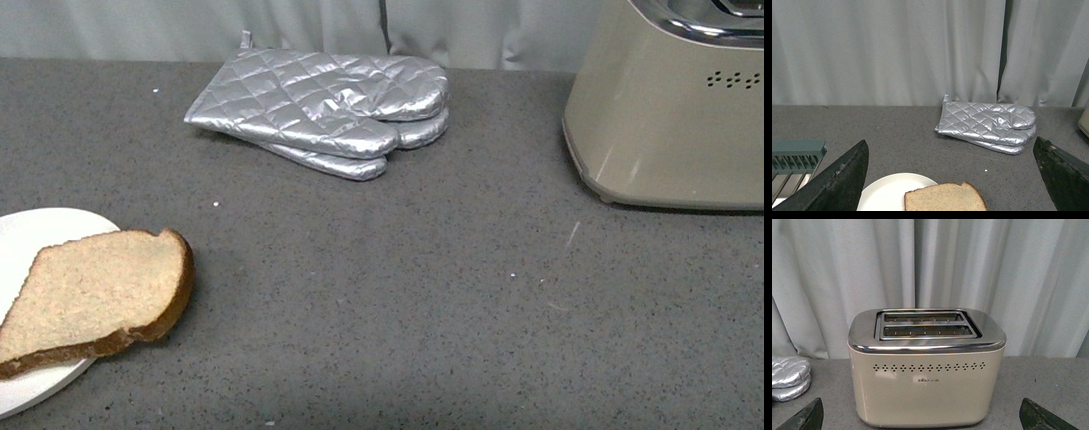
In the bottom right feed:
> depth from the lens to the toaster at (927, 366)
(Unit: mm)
353 mm.
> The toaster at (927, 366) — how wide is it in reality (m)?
0.233 m.
